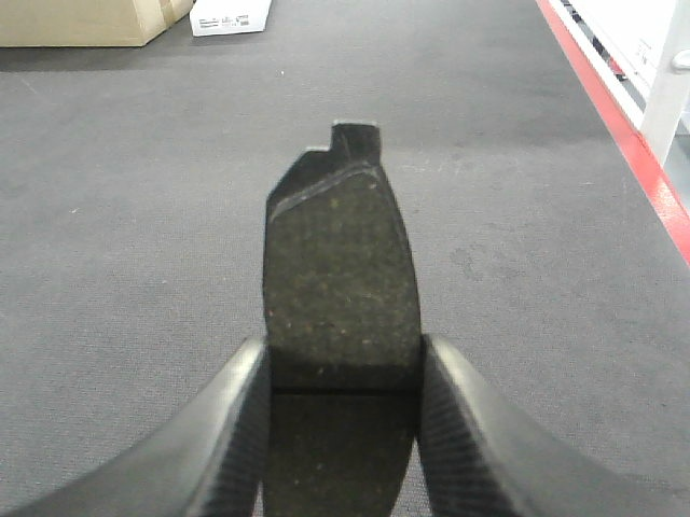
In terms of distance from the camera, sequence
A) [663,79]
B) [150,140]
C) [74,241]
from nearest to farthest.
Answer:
[74,241]
[663,79]
[150,140]

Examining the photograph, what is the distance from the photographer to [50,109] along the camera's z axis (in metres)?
0.798

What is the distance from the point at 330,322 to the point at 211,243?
0.412 meters

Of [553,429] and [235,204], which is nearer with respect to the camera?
[553,429]

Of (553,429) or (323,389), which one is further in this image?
(553,429)

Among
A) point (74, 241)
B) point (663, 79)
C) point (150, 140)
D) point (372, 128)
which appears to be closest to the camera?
point (372, 128)

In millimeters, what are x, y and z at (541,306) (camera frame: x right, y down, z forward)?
(155, 51, 421)

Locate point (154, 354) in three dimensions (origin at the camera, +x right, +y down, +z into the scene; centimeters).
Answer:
(-14.7, 8.8, 41.2)

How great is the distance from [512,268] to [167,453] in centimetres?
41.7

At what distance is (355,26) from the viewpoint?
3.283ft

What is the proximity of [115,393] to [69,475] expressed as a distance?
0.201 feet

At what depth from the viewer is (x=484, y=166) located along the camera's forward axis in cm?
59.1

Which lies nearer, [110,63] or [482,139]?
[482,139]

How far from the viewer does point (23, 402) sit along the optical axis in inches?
15.25

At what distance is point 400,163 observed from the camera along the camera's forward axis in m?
0.610

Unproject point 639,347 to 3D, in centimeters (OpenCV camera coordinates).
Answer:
(21.1, 7.6, 38.4)

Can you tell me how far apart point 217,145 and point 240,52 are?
33.8 centimetres

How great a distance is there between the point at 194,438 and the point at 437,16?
1.055m

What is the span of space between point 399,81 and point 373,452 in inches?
28.59

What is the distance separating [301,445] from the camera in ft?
0.431

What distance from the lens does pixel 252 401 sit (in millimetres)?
102

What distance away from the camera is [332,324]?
0.404ft

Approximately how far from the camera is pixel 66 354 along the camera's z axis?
41.9cm
